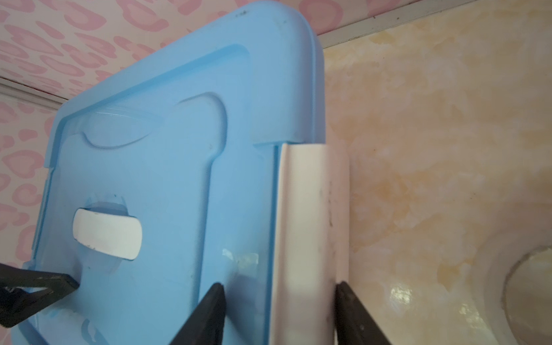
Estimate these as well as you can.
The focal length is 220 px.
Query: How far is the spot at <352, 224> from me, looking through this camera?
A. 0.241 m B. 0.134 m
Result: A
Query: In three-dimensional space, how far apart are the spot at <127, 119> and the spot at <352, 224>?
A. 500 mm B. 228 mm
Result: B
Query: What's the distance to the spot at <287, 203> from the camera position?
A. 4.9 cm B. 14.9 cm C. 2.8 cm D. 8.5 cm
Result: D
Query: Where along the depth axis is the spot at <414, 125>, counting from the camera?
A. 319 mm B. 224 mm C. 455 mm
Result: B
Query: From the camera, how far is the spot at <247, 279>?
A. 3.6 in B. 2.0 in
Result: A
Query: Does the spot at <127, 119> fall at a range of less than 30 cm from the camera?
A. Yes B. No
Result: A
